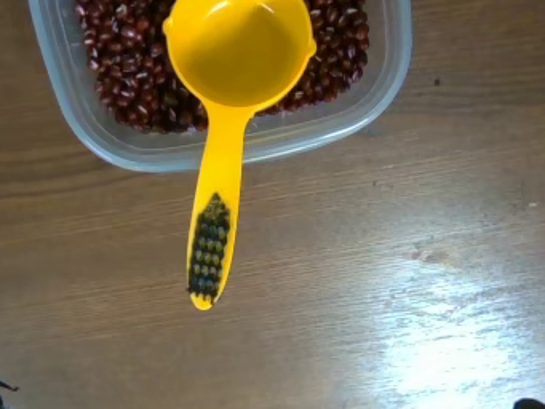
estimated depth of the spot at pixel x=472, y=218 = 33.9 cm.
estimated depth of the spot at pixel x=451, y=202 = 33.5 cm.
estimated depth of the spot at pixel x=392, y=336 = 36.1 cm.
